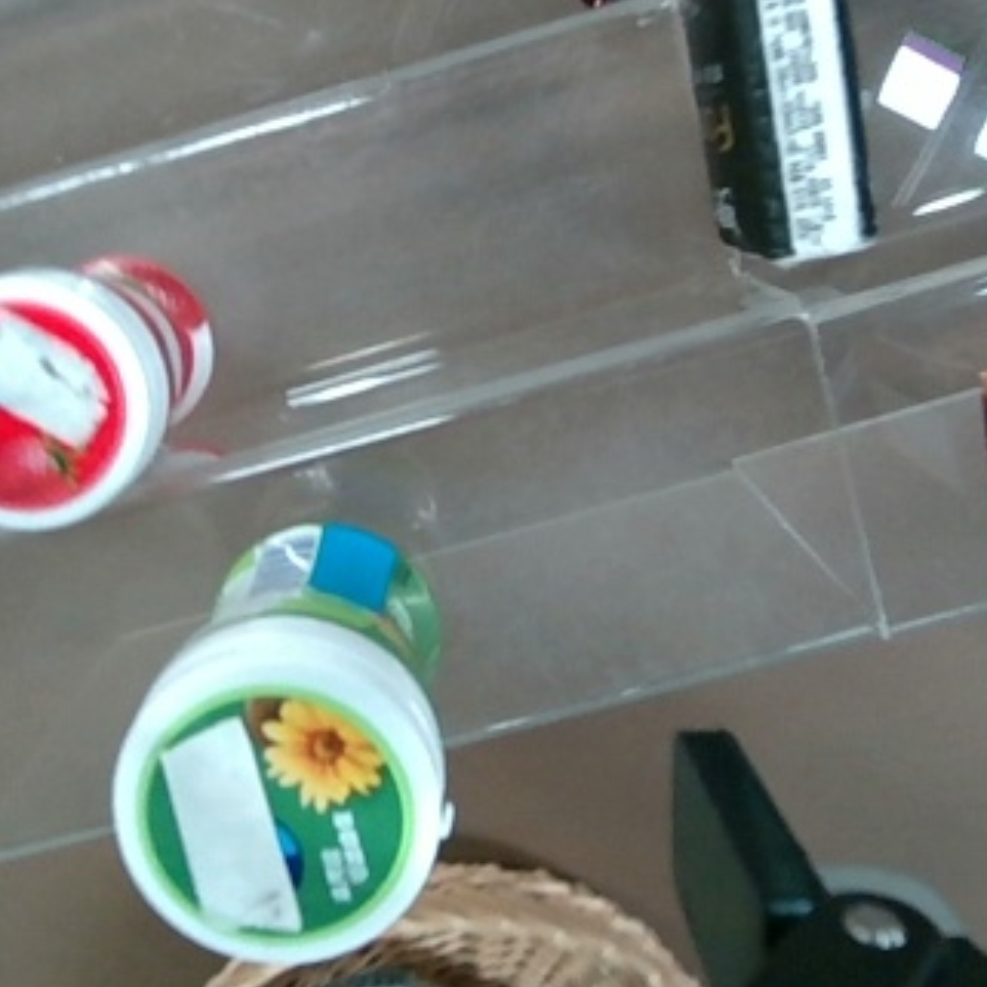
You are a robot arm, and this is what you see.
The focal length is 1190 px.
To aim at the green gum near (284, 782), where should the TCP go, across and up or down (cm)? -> Left: 1.0 centimeters / down: 2.3 centimeters.
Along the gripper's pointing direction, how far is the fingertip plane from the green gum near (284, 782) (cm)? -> 3.2 centimeters.
